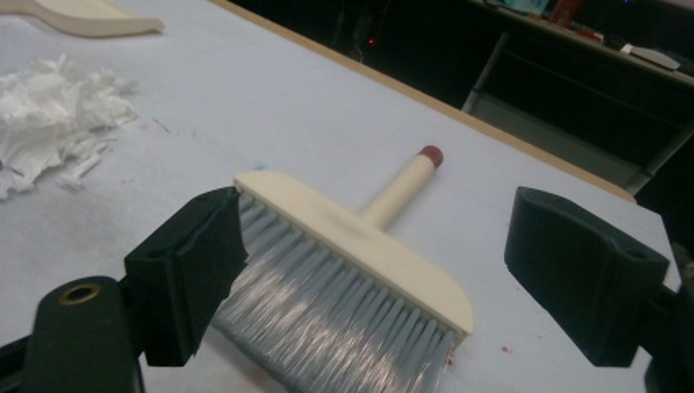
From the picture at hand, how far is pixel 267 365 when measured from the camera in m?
0.155

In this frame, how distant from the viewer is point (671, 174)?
4.391 ft

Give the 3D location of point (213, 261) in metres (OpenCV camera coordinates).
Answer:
(-0.030, 0.015, 0.080)

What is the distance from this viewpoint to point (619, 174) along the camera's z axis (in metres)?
1.428

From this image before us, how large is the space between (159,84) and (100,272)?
0.213 m

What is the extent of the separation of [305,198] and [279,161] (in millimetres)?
67

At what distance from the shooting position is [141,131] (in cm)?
26.2

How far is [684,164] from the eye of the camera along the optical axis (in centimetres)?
130.6

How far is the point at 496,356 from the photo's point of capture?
196 mm

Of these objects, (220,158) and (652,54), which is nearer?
(220,158)

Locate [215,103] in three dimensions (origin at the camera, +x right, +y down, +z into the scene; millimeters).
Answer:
(-120, -84, 324)

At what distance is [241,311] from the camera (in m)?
0.167

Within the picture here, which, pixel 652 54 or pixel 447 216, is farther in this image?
pixel 652 54

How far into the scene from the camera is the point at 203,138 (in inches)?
10.94

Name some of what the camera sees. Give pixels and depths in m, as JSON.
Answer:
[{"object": "brush", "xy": [352, 271], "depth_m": 0.200}]

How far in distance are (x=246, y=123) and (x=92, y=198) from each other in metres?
0.139

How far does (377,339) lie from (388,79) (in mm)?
441

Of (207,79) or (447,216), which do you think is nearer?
(447,216)
